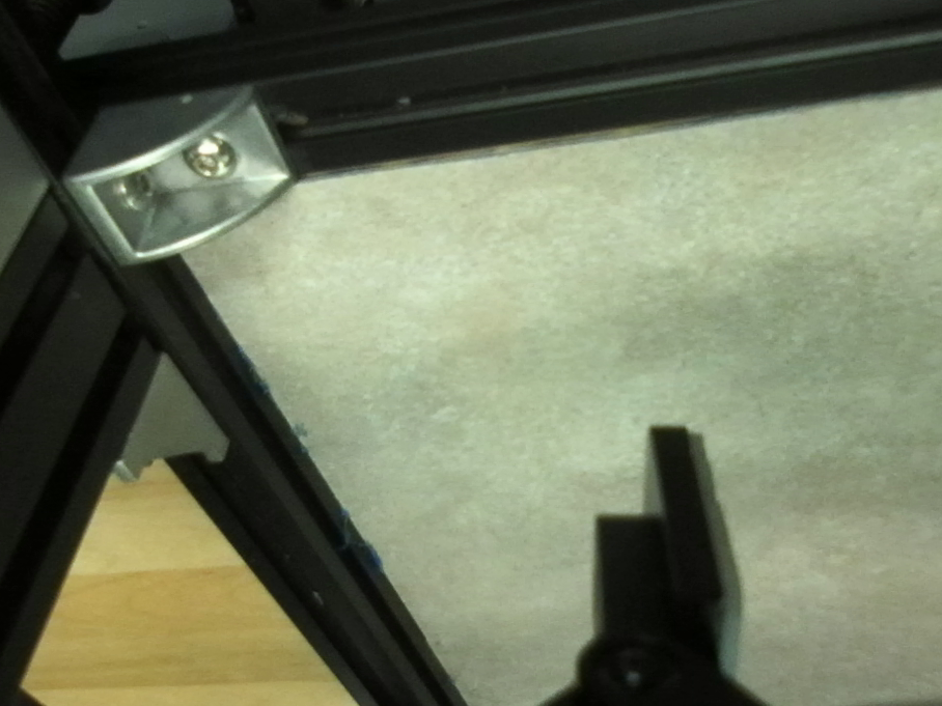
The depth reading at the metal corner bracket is 19.6 centimetres.
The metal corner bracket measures 2.5 centimetres across.
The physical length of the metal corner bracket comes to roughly 3.4 centimetres.
